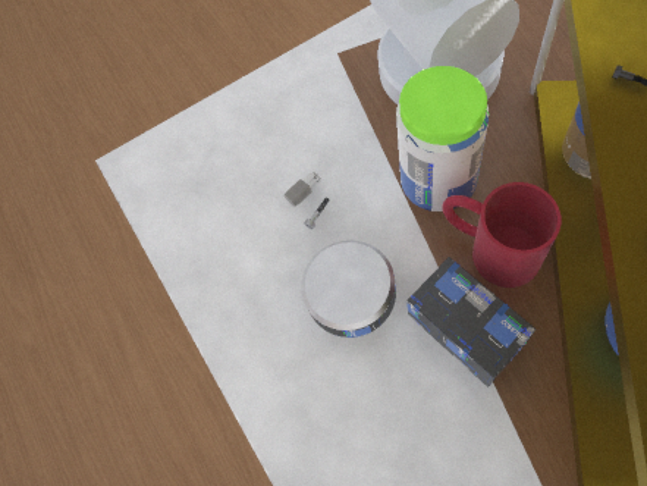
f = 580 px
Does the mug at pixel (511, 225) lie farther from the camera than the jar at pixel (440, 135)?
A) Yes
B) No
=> A
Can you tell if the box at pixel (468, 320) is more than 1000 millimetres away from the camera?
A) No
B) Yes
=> A
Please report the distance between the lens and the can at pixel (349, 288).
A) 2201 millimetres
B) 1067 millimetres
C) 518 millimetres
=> C
